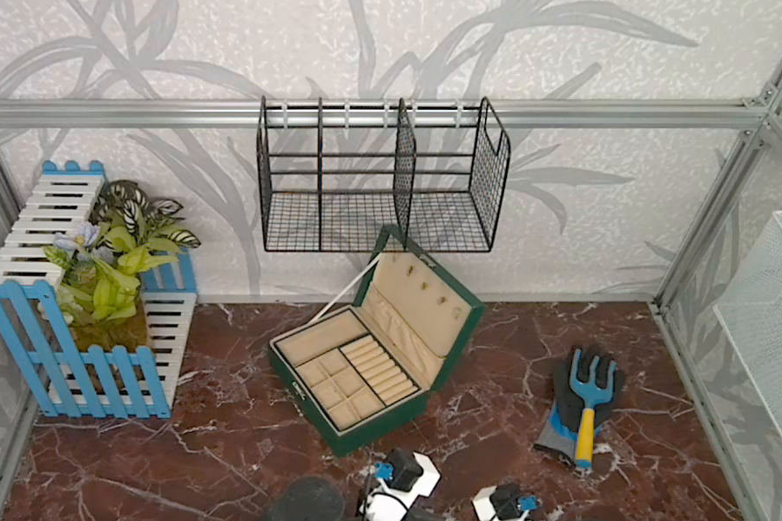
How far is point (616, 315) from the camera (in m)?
1.213
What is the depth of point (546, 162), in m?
1.060
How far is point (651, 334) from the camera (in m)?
1.188
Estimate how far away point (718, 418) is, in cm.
111.6
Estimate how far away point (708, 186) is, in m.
1.089
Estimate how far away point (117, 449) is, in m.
1.027
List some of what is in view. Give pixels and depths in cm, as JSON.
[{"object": "green jewelry box beige lining", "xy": [356, 371], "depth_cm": 105.2}, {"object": "blue yellow garden fork", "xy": [591, 391], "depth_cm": 107.4}, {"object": "grey black garden glove", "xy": [557, 440], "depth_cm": 103.0}, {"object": "blue white picket fence planter", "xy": [21, 292], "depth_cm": 86.4}, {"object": "artificial green plant", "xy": [99, 265], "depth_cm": 89.9}]
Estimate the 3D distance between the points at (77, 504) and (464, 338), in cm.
63.4
